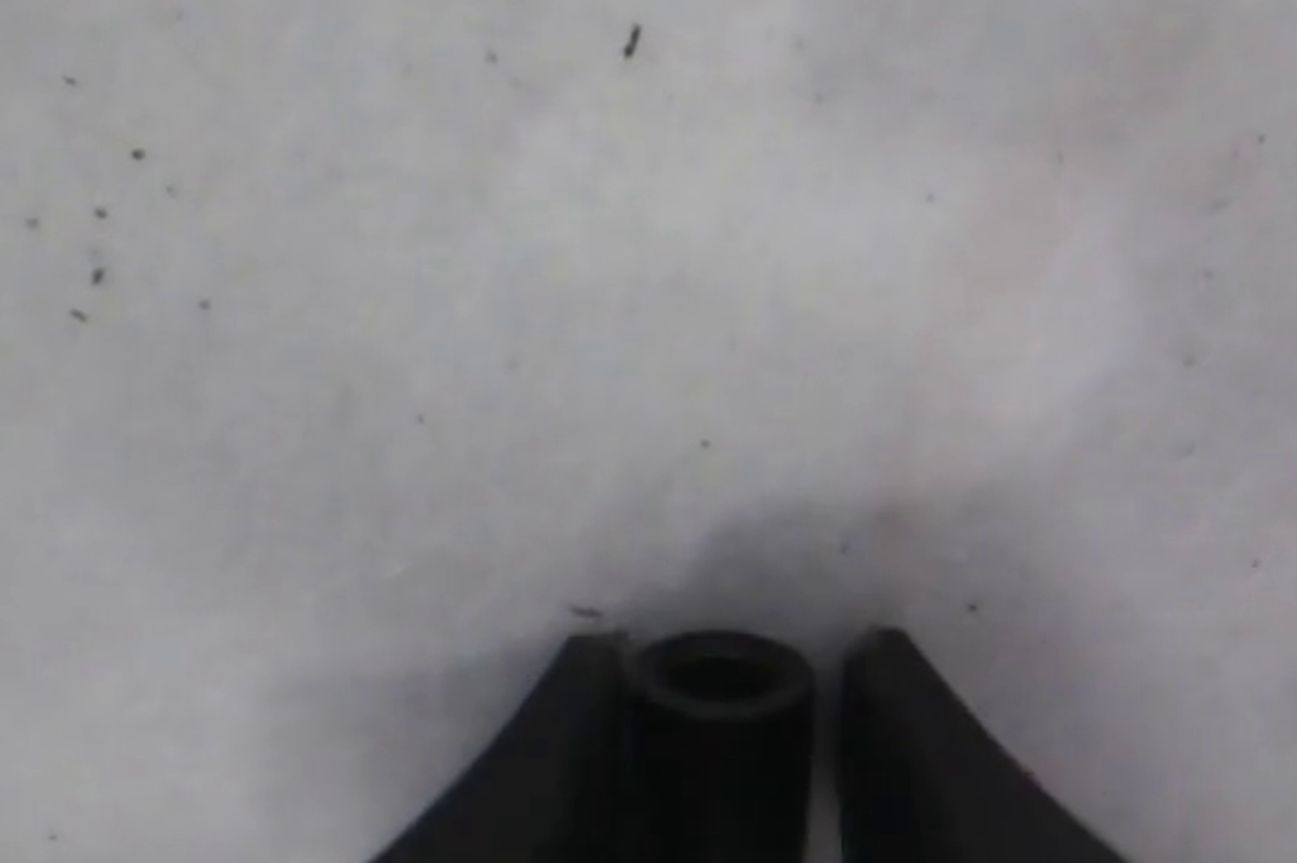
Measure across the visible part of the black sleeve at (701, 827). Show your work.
Physical size ≈ 1.7 cm
Edge pixels: (627, 826), (806, 829)
Size in the image = √((806 − 627)² + (829 − 826)²) = 179 px
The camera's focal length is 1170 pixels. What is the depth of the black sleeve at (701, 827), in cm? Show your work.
Distance = focal length × physical size / size in the image = 1170 × 1.7 / 179 = 11.1 cm
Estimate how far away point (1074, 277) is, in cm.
11.6
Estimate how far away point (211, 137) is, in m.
0.11
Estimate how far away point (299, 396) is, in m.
0.12
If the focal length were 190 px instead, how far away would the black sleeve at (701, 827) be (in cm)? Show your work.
Distance = focal length × physical size / size in the image = 190 × 1.7 / 179 = 1.8 cm
